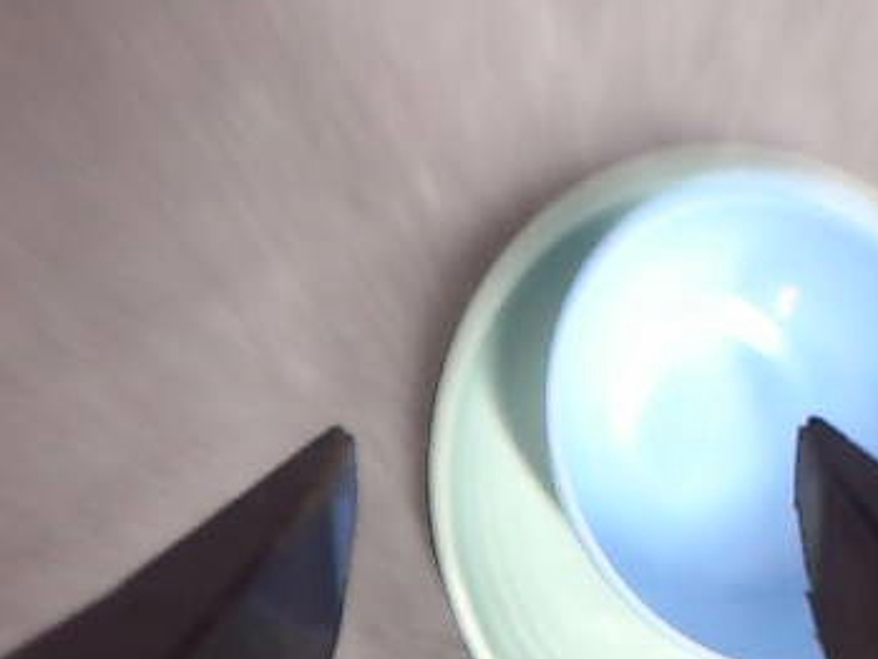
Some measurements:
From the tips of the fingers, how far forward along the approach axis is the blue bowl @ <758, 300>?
Approximately 9.4 in
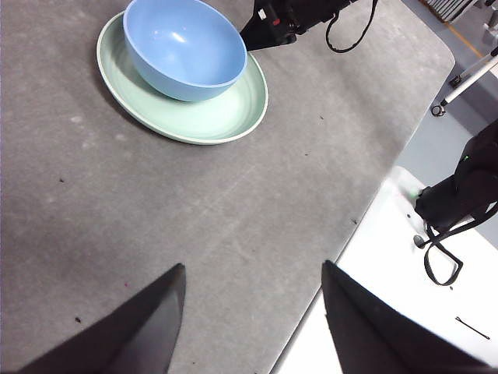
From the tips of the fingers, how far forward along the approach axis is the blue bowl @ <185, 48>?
Approximately 14.8 in
